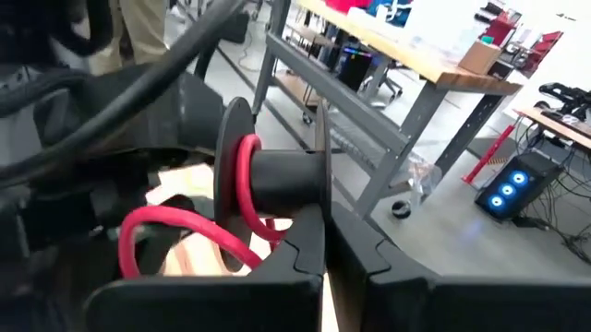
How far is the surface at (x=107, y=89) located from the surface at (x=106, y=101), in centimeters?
About 0.6 centimeters, straight-line.
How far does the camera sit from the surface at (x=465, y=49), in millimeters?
1088 millimeters.
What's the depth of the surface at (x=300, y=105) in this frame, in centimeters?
It's about 185.2 centimeters away.
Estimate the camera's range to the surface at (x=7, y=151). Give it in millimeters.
Estimated at 109 millimeters.
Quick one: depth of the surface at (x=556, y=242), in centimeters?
Maybe 222.3 centimeters.
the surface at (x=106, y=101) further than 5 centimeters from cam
yes
